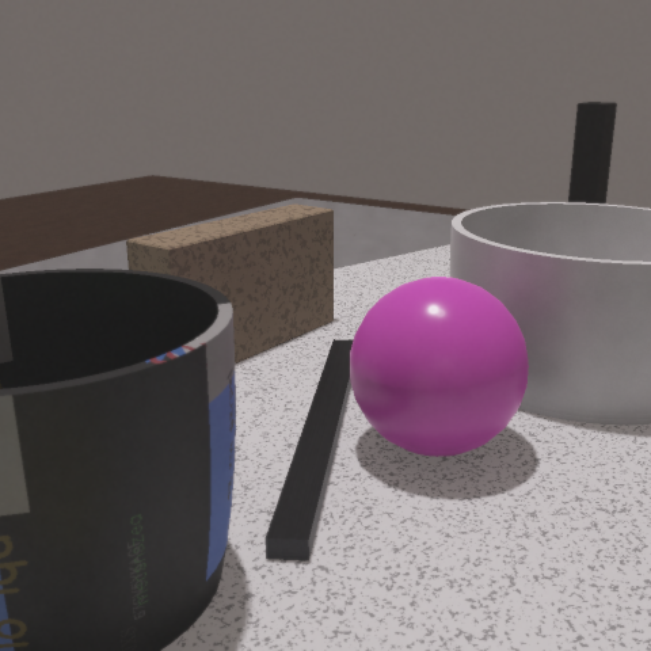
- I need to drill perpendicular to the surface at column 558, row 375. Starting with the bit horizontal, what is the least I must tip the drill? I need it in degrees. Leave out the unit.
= 6
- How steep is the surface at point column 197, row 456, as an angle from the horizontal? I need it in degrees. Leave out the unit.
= 88
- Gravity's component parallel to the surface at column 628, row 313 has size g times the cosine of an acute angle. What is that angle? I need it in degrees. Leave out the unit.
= 1
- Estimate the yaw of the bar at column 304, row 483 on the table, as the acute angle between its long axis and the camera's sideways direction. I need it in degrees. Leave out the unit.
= 83
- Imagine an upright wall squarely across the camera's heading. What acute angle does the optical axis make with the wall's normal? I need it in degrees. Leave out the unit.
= 19
